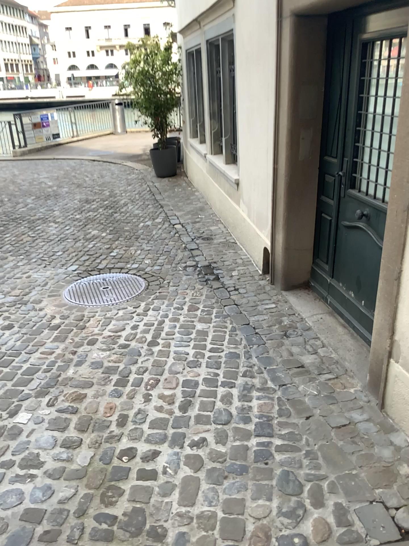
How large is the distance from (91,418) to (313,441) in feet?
3.64

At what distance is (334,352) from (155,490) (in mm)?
1469

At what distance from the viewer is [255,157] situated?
422 centimetres

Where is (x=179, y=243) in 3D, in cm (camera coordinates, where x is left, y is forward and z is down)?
(27, 497, -26)

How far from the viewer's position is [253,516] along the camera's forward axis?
69.3 inches

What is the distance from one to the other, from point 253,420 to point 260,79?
2852 mm

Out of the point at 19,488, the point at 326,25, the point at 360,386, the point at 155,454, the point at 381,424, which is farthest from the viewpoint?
the point at 326,25

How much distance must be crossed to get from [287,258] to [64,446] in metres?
2.21

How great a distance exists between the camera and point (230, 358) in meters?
2.84

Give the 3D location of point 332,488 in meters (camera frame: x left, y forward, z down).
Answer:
(-0.53, 1.87, 0.92)

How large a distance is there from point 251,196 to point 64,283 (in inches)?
76.2

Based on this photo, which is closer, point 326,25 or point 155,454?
point 155,454

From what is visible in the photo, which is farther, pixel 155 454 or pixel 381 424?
pixel 381 424

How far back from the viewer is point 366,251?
2764 millimetres

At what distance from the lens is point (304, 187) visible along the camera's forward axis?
3395mm

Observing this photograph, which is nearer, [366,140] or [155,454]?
[155,454]

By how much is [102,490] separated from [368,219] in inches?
80.3

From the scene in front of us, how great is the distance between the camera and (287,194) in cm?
345

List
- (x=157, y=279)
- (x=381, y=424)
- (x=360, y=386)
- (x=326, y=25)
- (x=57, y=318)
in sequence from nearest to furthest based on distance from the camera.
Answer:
(x=381, y=424) < (x=360, y=386) < (x=326, y=25) < (x=57, y=318) < (x=157, y=279)

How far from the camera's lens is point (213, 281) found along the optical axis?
13.1 feet

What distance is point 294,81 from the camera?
3.11m

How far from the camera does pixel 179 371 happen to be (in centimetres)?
271

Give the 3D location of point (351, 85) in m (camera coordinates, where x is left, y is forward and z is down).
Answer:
(-0.91, 2.76, -1.11)
